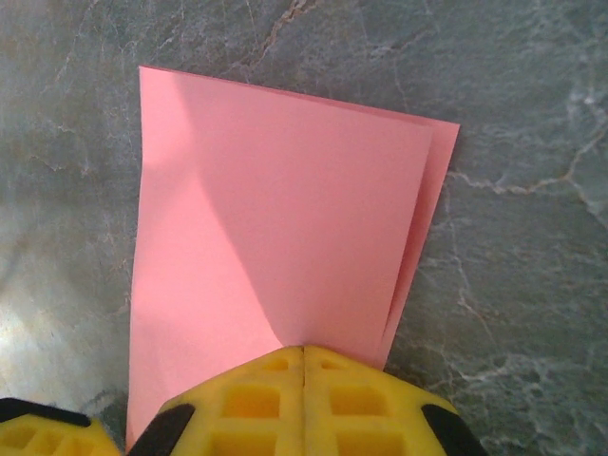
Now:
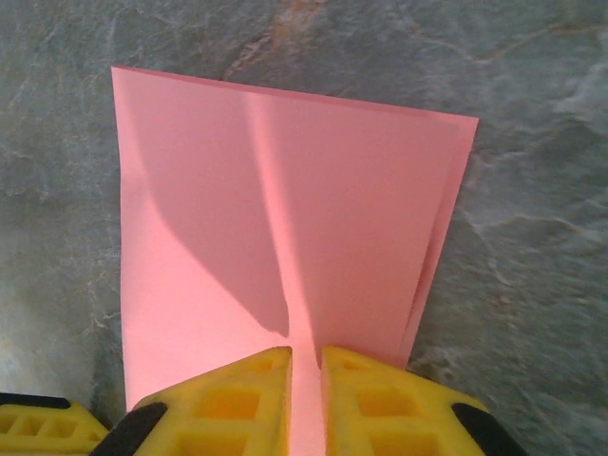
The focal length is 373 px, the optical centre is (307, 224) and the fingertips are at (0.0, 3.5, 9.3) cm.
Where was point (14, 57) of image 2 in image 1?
[61, 29]
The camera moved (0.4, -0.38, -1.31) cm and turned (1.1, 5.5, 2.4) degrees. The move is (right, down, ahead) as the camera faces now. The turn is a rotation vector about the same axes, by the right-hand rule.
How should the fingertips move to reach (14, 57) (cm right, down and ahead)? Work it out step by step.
Match in image 1: (61, 29)
Lens distortion: small
With the camera's turn undone = (61, 29) rotated by (-1.1, -5.5, -2.4) degrees = (0, 36)
Shift in y = 36 - 57 = -21 px
Pixels from centre = 36 - 224 = -188 px
Depth = (focal length * move down - pixels from centre * move ahead) / shift = (373 * (-0.38) - (-188) * (-1.31)) / (-21) = (-141.74 - 246.28) / (-21) = -388.02 / (-21) = 18.5 cm
Right of the camera ≈ -14.7 cm
Down from the camera ≈ -8.4 cm
Offset = (right, down, depth) - fingertips = (-14.7, -8.4, 18.5) - (0.0, 3.5, 9.3) = (-14.7, -11.9, 9.2) cm
Between the fingers? no
